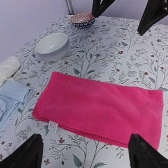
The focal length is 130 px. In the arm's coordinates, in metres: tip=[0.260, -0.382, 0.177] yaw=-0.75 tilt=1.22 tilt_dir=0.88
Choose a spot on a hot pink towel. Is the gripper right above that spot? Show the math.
Hot pink towel: pixel (98, 109)
Spot straight below the gripper: (101, 163)
Offset right in the image ≈ 0.001 m
Offset up in the image ≈ 0.118 m
Image right, in the arm's axes = (cos(yaw), sin(yaw)) = (cos(-0.75), sin(-0.75)) = (0.732, -0.682)
Image up, in the arm's axes = (-sin(yaw), cos(yaw)) = (0.682, 0.732)
Move = offset right * image right + offset up * image up = 0.001 * (0.732, -0.682) + 0.118 * (0.682, 0.732) = (0.081, 0.086) m
New position = tip + move = (0.260, -0.382) + (0.081, 0.086) = (0.341, -0.296) m
Distance to move = sqrt(0.081^2 + 0.086^2) = 0.118 m
Lined up (within 0.02 m)? 0.118 >= 0.02, so no
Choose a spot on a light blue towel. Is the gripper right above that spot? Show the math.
Light blue towel: pixel (0, 105)
Spot straight below the gripper: (101, 163)
Offset right in the image ≈ -0.277 m
Offset up in the image ≈ 0.134 m
Image right, in the arm's axes = (cos(yaw), sin(yaw)) = (cos(-0.75), sin(-0.75)) = (0.732, -0.682)
Image up, in the arm's axes = (-sin(yaw), cos(yaw)) = (0.682, 0.732)
Move = offset right * image right + offset up * image up = -0.277 * (0.732, -0.682) + 0.134 * (0.682, 0.732) = (-0.111, 0.287) m
New position = tip + move = (0.260, -0.382) + (-0.111, 0.287) = (0.149, -0.095) m
Distance to move = sqrt((-0.111)^2 + 0.287^2) = 0.308 m
Lined up (within 0.02 m)? 0.308 >= 0.02, so no
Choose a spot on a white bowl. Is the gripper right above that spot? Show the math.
White bowl: pixel (52, 45)
Spot straight below the gripper: (101, 163)
Offset right in the image ≈ -0.145 m
Offset up in the image ≈ 0.372 m
Image right, in the arm's axes = (cos(yaw), sin(yaw)) = (cos(-0.75), sin(-0.75)) = (0.732, -0.682)
Image up, in the arm's axes = (-sin(yaw), cos(yaw)) = (0.682, 0.732)
Move = offset right * image right + offset up * image up = -0.145 * (0.732, -0.682) + 0.372 * (0.682, 0.732) = (0.148, 0.371) m
New position = tip + move = (0.260, -0.382) + (0.148, 0.371) = (0.408, -0.011) m
Distance to move = sqrt(0.148^2 + 0.371^2) = 0.399 m
Lined up (within 0.02 m)? 0.399 >= 0.02, so no
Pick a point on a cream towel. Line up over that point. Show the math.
Cream towel: pixel (0, 72)
Spot straight below the gripper: (101, 163)
Offset right in the image ≈ -0.296 m
Offset up in the image ≈ 0.234 m
Image right, in the arm's axes = (cos(yaw), sin(yaw)) = (cos(-0.75), sin(-0.75)) = (0.732, -0.682)
Image up, in the arm's axes = (-sin(yaw), cos(yaw)) = (0.682, 0.732)
Move = offset right * image right + offset up * image up = -0.296 * (0.732, -0.682) + 0.234 * (0.682, 0.732) = (-0.057, 0.373) m
New position = tip + move = (0.260, -0.382) + (-0.057, 0.373) = (0.203, -0.009) m
Distance to move = sqrt((-0.057)^2 + 0.373^2) = 0.377 m
Already lined up (within 0.02 m)? 0.377 >= 0.02, so no
